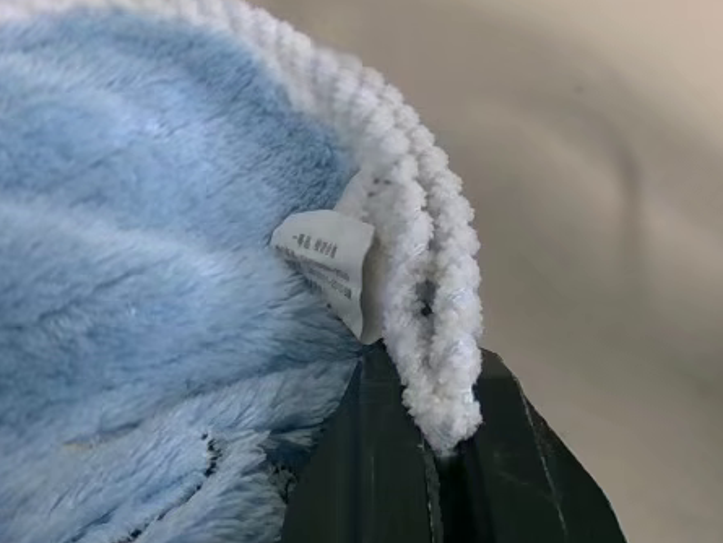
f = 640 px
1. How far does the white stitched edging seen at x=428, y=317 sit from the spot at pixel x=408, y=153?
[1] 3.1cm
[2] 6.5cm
1
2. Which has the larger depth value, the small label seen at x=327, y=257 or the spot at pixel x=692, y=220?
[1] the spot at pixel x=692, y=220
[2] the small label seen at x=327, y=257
1
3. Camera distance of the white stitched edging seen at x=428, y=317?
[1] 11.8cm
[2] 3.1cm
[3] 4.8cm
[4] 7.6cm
4
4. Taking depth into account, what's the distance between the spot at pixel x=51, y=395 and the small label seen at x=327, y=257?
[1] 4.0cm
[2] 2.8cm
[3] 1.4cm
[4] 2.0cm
1
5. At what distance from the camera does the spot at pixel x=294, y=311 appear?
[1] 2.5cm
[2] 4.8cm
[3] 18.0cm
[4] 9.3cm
4
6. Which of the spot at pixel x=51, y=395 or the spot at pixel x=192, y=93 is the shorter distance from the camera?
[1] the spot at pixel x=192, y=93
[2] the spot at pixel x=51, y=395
2
